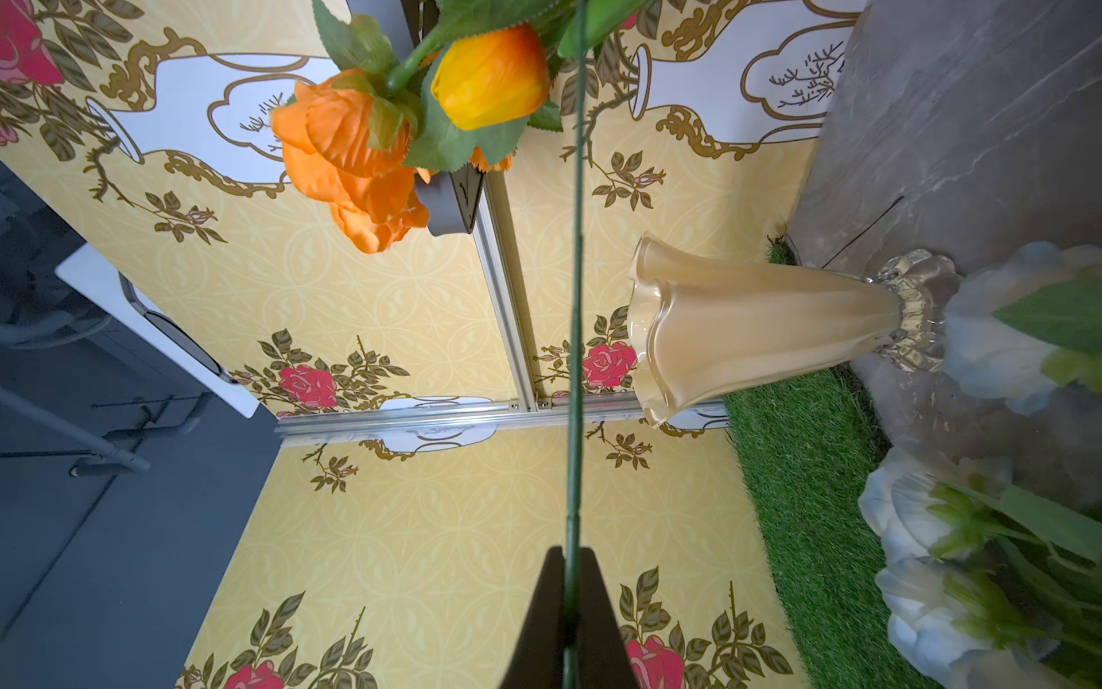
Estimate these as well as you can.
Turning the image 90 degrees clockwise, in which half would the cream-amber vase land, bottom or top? bottom
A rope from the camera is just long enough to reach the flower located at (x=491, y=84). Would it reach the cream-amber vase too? no
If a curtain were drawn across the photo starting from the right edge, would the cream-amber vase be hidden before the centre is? yes
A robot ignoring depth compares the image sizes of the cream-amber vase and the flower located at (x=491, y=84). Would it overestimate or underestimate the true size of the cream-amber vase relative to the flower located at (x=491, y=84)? underestimate
